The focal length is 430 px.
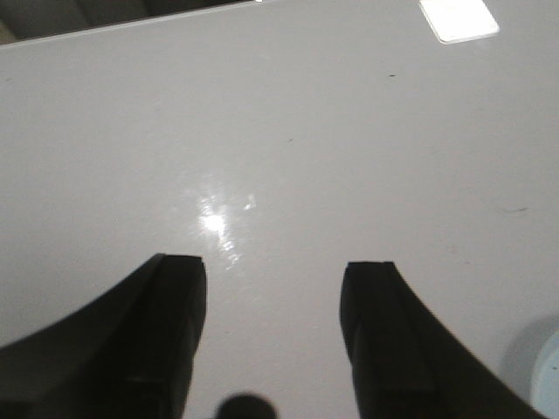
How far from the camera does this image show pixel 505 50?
1.864 ft

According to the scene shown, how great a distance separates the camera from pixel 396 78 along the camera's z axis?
0.551m

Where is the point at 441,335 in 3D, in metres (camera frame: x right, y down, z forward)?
(0.032, 0.029, 0.085)

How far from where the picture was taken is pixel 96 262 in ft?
1.457

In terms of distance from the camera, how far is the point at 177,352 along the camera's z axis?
8.2cm

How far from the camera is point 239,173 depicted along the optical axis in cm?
49.0

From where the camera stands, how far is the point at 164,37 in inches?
23.61

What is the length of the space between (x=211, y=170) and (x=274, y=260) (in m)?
0.132

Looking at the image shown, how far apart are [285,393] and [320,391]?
0.101ft

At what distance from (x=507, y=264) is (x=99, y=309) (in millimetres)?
434

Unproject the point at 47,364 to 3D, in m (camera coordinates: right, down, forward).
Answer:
(-0.037, 0.027, 0.068)

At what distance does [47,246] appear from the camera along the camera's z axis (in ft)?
1.491

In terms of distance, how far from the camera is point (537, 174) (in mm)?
477

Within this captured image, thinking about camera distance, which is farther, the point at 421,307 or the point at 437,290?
the point at 437,290

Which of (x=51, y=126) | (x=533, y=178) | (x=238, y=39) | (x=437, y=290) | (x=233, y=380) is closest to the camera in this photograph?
(x=233, y=380)

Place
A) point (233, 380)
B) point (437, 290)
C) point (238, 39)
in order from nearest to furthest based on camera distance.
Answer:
point (233, 380) → point (437, 290) → point (238, 39)

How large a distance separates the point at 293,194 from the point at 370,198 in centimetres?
8.4

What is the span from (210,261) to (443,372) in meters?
0.381

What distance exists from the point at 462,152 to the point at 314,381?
30.0 cm

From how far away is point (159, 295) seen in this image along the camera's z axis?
0.096 metres

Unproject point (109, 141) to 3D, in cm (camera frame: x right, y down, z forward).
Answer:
(-20.5, -5.8, 51.8)

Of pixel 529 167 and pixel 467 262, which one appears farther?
pixel 529 167

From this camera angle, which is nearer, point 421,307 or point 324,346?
point 421,307
